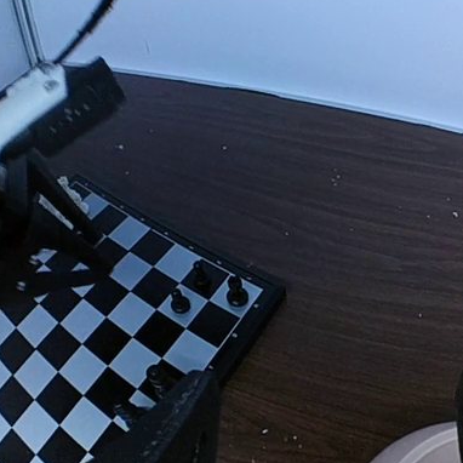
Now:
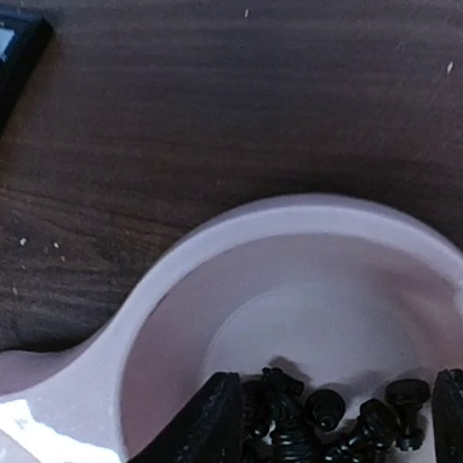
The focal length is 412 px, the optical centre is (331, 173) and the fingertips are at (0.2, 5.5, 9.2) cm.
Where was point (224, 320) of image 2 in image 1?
out of view
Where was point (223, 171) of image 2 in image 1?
[412, 407]
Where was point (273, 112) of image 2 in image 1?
[438, 377]
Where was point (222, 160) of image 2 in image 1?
[411, 401]
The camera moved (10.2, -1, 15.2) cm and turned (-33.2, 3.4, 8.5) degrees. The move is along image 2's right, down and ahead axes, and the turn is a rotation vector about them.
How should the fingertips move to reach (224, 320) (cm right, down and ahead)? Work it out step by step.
Same point in image 1: out of view, so can't triangulate
Estimated depth ≈ 15.3 cm
Right of the camera ≈ -4.3 cm
Down from the camera ≈ 5.8 cm
From the fingertips = (right, down, depth) − fingertips = (-4.3, 5.8, 15.3) − (0.2, 5.5, 9.2) = (-4.5, 0.3, 6.1) cm
Would the fingertips close on that exact spot? no
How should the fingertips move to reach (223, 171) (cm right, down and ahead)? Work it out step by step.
Same point in image 1: (412, 407)
Lens distortion: too large to triangulate
Estimated depth ≈ 17.5 cm
Right of the camera = (x − centre x) × depth / focal length = (223 − 331) × 17.5 / 412 = -4.6 cm
Down from the camera = (y − centre y) × depth / focal length = (171 − 173) × 17.5 / 412 = -0.1 cm
From the fingertips = (right, down, depth) − fingertips = (-4.6, -0.1, 17.5) − (0.2, 5.5, 9.2) = (-4.8, -5.6, 8.3) cm
Would the fingertips close on that exact spot? no
